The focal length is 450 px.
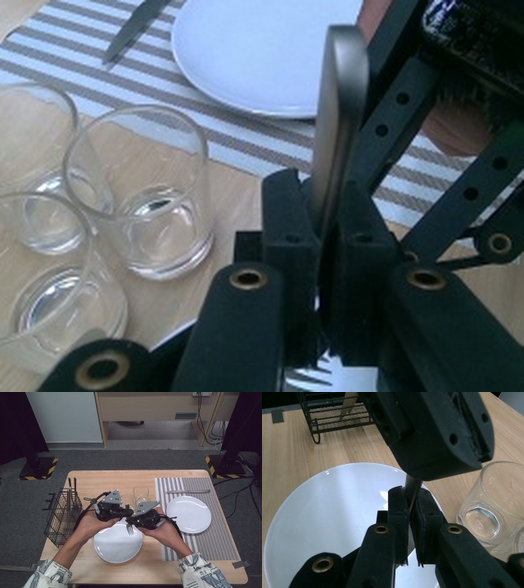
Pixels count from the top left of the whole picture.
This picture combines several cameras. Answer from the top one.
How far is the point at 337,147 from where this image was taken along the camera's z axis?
0.07 metres

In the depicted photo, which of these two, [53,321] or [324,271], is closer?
[324,271]

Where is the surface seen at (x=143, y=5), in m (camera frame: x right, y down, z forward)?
(-0.114, -0.184, 0.427)

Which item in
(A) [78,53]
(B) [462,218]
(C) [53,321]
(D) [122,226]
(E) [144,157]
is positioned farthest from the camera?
(A) [78,53]

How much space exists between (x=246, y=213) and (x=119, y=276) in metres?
0.09

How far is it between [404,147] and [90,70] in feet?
1.05

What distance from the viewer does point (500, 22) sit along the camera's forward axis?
10.9 centimetres

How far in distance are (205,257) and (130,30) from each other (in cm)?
23.8

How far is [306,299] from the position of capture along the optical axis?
8.0cm

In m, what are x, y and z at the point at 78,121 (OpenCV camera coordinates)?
(-0.100, -0.040, 0.244)

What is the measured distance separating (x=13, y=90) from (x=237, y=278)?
24.3cm

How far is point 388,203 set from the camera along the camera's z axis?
0.31 m

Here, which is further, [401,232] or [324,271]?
[401,232]

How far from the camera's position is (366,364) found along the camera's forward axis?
0.09 meters

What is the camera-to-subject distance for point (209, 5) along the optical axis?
41.1cm

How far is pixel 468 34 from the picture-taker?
0.377 feet

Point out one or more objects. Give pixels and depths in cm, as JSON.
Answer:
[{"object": "fork", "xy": [337, 107], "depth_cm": 6.6}]

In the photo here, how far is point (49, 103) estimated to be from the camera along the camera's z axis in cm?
26.7
